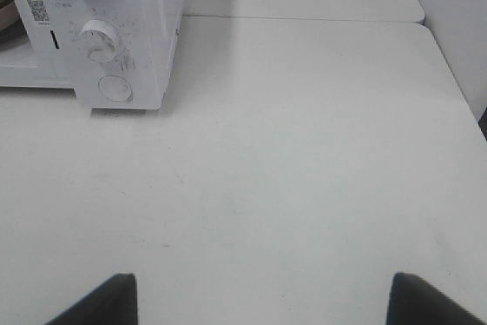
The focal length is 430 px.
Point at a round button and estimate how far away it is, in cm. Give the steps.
Location: (115, 87)
Edges: (99, 88), (131, 88)
Size in the image = 131 - 99 = 32 px
Physical size ≈ 3.5 cm
Depth = focal length * physical size / size in the image = 430 * 3.5 / 32 = 47.0 cm
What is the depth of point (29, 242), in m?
0.410
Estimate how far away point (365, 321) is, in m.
0.374
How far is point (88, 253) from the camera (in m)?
0.406
